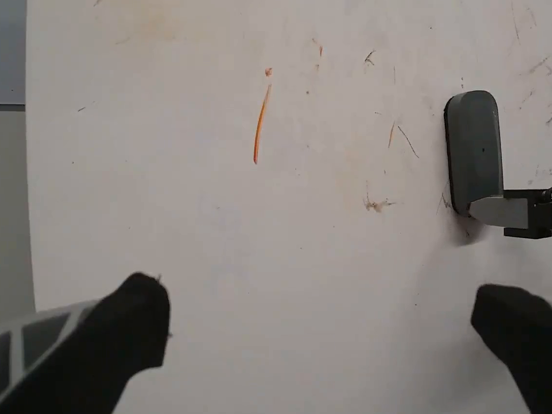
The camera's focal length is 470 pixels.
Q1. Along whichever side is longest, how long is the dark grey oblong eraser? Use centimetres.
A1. 10.5 cm

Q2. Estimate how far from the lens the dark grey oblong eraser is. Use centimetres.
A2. 44.7 cm

